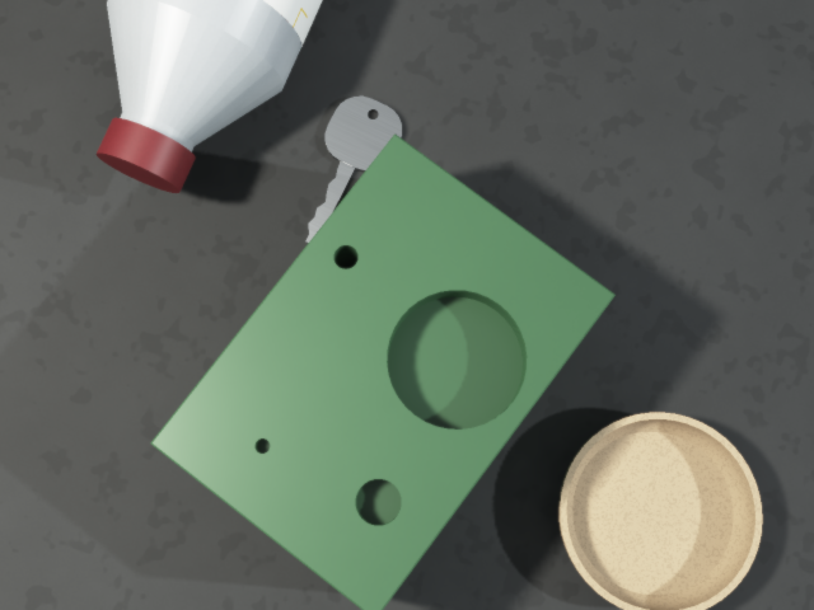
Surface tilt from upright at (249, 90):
13 degrees
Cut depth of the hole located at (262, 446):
5 mm
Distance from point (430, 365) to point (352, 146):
101 mm
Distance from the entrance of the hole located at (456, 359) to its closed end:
13 mm
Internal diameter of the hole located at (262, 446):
5 mm
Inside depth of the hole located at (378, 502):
8 mm
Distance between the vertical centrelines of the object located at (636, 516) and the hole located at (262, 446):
130 mm
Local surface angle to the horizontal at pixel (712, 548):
0 degrees
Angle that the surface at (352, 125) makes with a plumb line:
90 degrees
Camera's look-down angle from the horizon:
81 degrees
